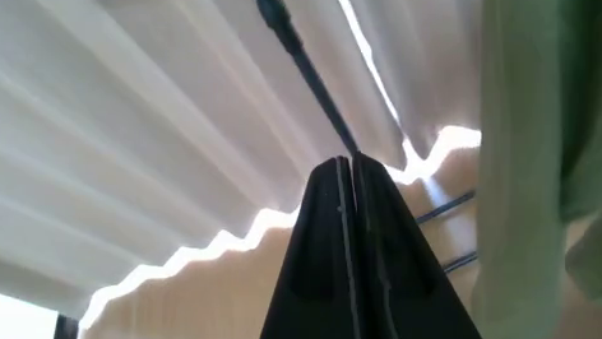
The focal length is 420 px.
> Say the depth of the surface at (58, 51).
81.3 cm
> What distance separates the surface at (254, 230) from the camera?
144.2 cm
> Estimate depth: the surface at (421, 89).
106.2 cm
